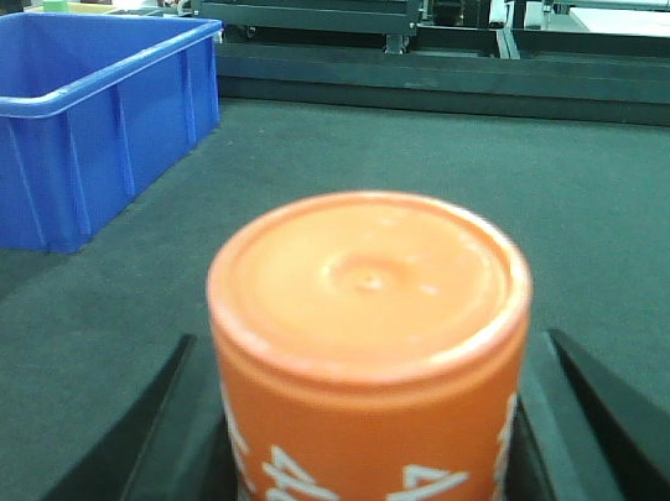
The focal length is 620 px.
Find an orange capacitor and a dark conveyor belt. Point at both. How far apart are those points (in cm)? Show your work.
Orange capacitor: at (370, 338), depth ≈ 7.9 cm
Dark conveyor belt: at (561, 226), depth ≈ 74.3 cm
Gap in the image plane ≈ 23.6 cm
Depth gap = 74.3 - 7.9 = 66.4 cm
Distance = √(gap in the image plane² + depth gap²) = √(23.6² + 66.4²) = 70.5 cm
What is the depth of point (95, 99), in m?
0.65
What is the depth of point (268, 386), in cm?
7.8
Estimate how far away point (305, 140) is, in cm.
99.2
